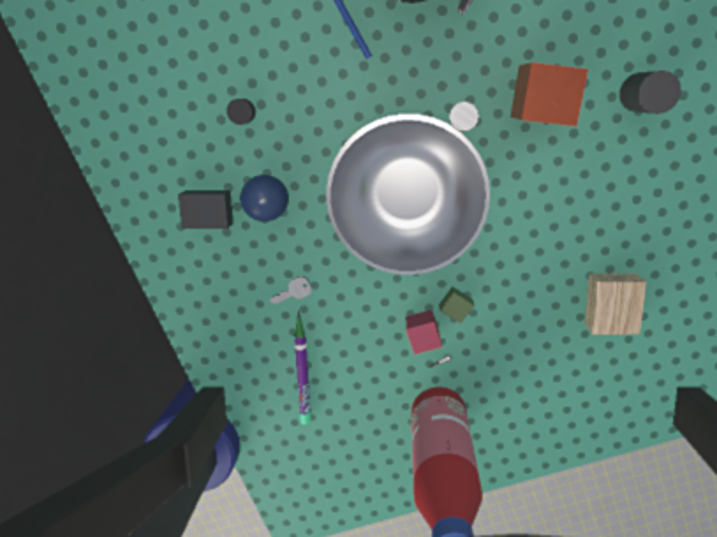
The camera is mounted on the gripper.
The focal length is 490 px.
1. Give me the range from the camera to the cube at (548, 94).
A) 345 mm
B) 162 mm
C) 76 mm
A
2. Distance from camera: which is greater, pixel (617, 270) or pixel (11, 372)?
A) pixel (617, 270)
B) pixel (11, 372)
B
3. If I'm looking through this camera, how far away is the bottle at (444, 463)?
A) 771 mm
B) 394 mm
B
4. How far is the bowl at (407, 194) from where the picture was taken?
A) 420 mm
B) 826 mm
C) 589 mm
A
